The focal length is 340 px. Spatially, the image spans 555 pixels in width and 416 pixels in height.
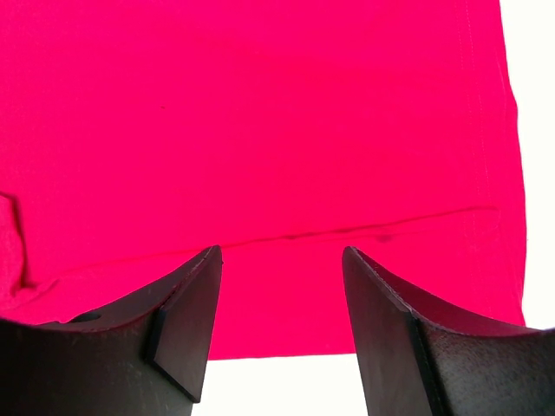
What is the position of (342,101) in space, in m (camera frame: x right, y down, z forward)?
(0.041, -0.080, 0.243)

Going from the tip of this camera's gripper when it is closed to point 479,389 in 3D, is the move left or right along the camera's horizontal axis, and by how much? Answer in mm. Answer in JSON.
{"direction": "right", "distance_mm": 31}

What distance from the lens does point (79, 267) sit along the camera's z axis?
31.4 centimetres

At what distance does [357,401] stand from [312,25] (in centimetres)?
30.2

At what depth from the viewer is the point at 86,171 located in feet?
0.96

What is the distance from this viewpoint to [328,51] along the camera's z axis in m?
0.24

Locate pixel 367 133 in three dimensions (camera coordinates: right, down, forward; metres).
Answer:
(0.059, -0.058, 0.244)

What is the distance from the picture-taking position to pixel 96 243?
30.6 cm

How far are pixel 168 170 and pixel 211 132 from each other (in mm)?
49

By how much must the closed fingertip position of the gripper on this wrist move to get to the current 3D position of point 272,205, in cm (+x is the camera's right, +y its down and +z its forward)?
(-0.8, -2.4, 11.8)

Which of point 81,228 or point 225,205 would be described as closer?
point 225,205

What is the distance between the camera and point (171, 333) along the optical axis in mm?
84

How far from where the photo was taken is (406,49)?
0.751 ft

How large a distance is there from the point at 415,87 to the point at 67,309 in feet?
1.19

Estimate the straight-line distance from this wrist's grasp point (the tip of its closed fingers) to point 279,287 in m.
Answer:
0.14

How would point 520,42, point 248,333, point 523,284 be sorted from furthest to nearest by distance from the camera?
point 248,333
point 523,284
point 520,42

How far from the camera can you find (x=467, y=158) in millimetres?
235

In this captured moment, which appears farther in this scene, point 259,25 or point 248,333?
point 248,333

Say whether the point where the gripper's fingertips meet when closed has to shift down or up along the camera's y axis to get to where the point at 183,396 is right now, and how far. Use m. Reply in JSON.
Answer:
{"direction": "down", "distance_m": 0.033}

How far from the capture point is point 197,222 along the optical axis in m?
0.28

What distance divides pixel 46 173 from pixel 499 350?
0.35 m

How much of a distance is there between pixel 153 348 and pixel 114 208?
25.5 cm

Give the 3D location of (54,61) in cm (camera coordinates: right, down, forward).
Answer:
(-19.0, -12.6, 27.8)

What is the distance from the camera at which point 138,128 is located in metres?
0.28

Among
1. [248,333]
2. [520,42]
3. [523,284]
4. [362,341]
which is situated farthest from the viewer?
[248,333]
